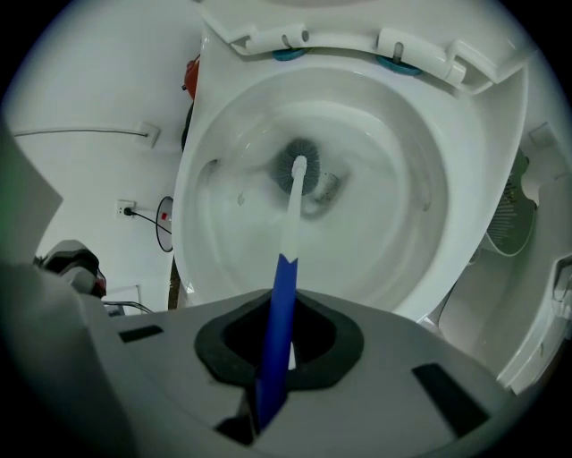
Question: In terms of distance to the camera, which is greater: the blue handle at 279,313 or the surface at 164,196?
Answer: the surface at 164,196

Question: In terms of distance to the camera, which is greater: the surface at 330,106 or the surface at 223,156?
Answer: the surface at 223,156

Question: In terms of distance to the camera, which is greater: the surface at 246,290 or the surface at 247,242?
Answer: the surface at 247,242

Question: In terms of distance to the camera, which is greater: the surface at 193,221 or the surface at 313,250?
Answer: the surface at 313,250

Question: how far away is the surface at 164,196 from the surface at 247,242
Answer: 636 mm

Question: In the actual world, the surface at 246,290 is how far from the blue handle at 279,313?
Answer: 167 mm

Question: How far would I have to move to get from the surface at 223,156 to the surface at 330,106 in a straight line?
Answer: 198 mm

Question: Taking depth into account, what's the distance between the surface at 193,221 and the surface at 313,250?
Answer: 222 mm

